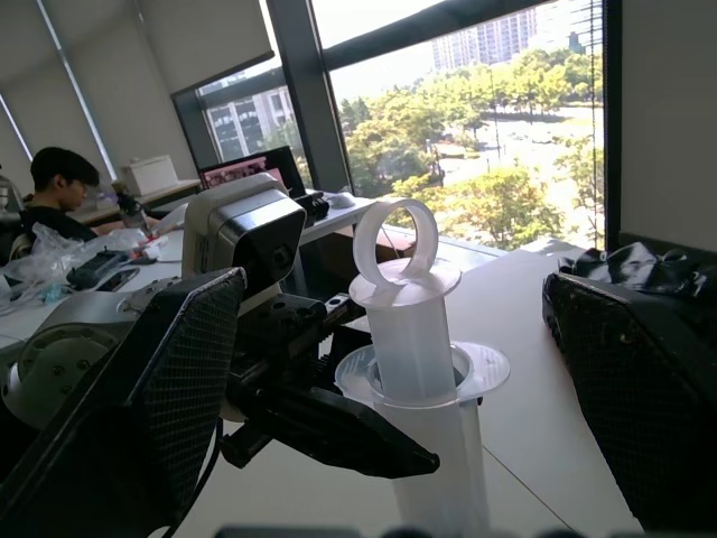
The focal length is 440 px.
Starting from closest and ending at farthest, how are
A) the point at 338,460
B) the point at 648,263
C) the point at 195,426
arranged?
the point at 195,426 → the point at 338,460 → the point at 648,263

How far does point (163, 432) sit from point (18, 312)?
4.323 ft

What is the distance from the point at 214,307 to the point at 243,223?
8.2 centimetres

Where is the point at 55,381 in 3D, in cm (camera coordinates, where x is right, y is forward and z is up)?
(-14.5, 21.5, -5.6)

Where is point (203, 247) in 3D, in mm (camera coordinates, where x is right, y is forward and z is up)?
(-56, 169, 8)

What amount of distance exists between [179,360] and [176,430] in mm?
11

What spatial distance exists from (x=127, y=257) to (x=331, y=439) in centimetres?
121.1

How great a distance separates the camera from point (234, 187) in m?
0.174

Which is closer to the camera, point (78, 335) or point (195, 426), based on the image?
point (195, 426)

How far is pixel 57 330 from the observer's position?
0.692 ft

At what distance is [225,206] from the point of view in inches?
6.57

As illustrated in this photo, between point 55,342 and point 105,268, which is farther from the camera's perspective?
point 105,268

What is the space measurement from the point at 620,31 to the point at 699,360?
3.402ft

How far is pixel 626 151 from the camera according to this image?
2.947 feet

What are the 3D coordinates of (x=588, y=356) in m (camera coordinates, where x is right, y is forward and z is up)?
(0.045, 0.083, -0.017)

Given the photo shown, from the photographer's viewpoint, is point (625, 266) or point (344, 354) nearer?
point (344, 354)

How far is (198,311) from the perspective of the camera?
7.7cm

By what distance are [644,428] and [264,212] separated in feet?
0.448

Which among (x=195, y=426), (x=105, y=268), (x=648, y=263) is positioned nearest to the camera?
(x=195, y=426)

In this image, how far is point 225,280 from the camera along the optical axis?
9.2cm

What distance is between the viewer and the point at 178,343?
0.069m

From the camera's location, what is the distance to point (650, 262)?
458mm

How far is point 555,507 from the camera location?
1.099ft
